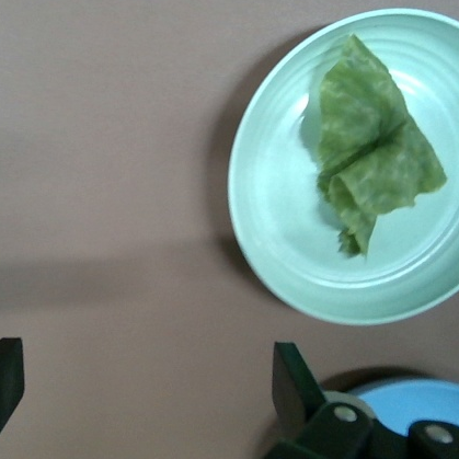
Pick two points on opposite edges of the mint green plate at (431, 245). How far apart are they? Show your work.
Physical size ≈ 19.8 cm
Edges: (375, 11), (375, 323)
Apparent size = 323 - 11 = 312 px
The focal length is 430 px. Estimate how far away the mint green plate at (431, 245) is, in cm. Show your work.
Distance = focal length * physical size / apparent size = 430 * 19.8 / 312 = 27.3 cm
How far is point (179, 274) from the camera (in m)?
0.290
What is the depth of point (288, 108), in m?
0.270
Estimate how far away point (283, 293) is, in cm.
27.3
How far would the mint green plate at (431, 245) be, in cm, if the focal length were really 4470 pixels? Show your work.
Distance = focal length * physical size / apparent size = 4470 * 19.8 / 312 = 283.7 cm
